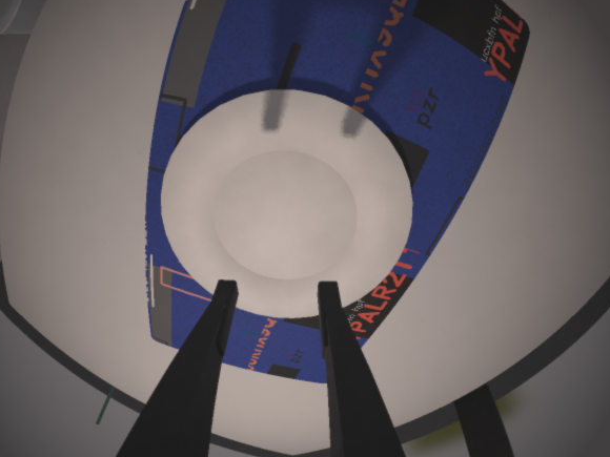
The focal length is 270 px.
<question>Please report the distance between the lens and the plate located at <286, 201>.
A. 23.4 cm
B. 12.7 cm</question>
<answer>A</answer>
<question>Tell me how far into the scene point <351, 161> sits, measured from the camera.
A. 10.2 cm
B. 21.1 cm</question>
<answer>B</answer>
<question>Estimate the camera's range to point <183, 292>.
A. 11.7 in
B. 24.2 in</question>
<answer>A</answer>
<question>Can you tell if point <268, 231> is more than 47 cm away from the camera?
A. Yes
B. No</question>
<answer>B</answer>
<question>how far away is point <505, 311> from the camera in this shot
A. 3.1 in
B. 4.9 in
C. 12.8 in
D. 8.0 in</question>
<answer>C</answer>
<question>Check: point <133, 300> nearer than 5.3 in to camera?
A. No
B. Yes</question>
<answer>A</answer>
